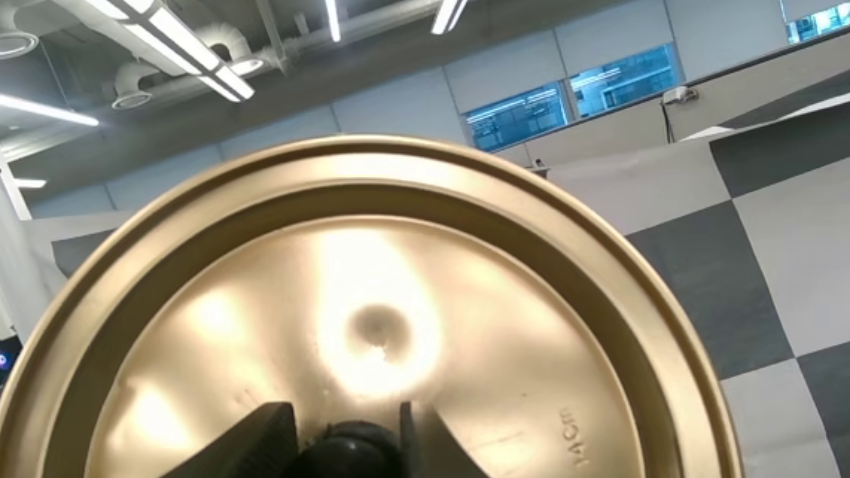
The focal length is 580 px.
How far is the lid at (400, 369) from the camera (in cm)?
13.2
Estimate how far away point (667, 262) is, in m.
0.544
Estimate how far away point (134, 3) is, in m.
2.603
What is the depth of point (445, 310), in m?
0.145
